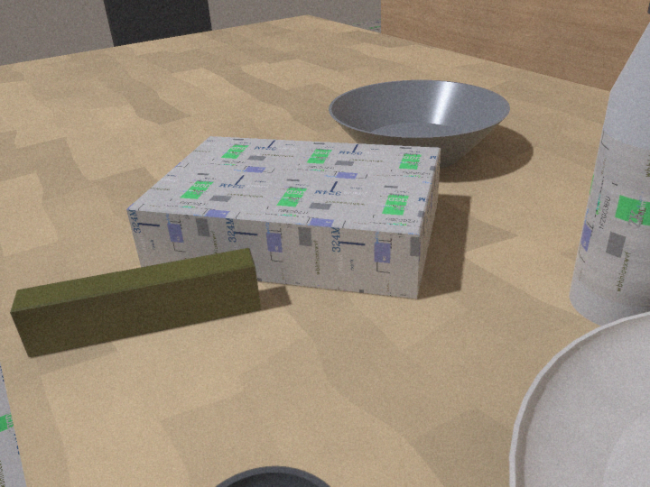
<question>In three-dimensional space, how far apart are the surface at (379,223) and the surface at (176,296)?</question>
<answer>approx. 0.098 meters</answer>
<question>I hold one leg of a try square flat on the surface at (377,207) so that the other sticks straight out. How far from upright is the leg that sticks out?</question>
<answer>approx. 0 deg</answer>
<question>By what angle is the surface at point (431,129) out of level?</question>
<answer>approx. 0 deg</answer>
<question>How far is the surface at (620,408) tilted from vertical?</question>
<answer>approx. 73 deg</answer>
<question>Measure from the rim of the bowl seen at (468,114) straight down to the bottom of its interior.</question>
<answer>approx. 0.027 meters</answer>
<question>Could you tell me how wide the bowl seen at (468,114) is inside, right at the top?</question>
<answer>approx. 0.123 meters</answer>
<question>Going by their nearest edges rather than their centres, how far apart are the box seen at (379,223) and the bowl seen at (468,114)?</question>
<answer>approx. 0.017 meters</answer>
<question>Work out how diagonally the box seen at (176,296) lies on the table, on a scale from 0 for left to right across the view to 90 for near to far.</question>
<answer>approx. 15 deg</answer>
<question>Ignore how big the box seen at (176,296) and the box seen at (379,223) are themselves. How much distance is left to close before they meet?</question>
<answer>approx. 0.008 meters</answer>
